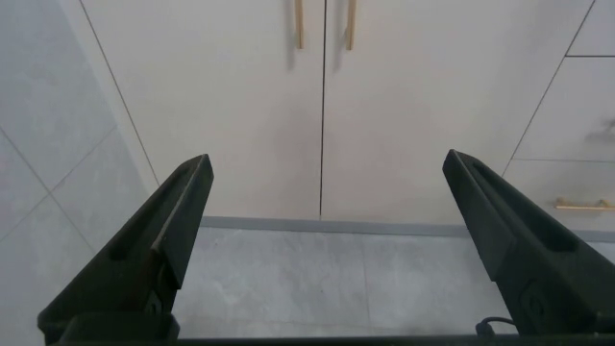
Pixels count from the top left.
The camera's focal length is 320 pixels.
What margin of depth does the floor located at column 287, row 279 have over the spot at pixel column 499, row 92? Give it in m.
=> The range offset of the floor located at column 287, row 279 beyond the spot at pixel column 499, row 92 is 0.278 meters.
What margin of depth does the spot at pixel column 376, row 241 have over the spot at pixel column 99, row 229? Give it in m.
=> The range offset of the spot at pixel column 376, row 241 beyond the spot at pixel column 99, row 229 is 0.312 meters.
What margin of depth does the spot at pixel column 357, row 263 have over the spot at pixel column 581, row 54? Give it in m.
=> The range offset of the spot at pixel column 357, row 263 beyond the spot at pixel column 581, row 54 is 0.357 meters.
